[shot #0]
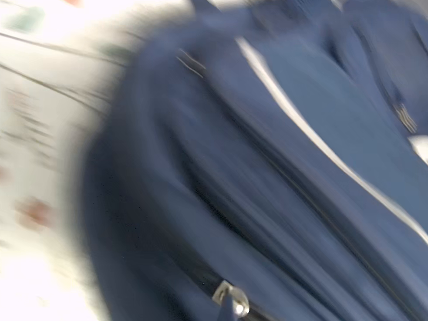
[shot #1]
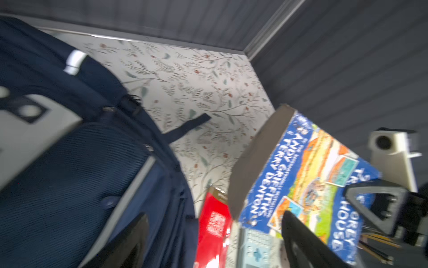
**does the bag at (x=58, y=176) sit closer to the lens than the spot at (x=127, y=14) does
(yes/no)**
yes

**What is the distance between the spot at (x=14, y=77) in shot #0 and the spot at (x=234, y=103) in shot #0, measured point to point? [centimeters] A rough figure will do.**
15cm

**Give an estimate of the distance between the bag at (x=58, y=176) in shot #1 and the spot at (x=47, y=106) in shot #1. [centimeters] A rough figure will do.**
9cm

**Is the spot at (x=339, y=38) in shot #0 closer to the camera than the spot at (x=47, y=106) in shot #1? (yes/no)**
no

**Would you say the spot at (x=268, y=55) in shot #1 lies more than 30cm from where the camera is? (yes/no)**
yes

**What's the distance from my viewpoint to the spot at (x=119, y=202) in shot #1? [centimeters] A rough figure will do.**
20cm

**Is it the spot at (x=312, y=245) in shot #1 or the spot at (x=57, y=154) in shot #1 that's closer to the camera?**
the spot at (x=312, y=245) in shot #1

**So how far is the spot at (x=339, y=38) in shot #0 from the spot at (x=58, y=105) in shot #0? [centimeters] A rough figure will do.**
25cm

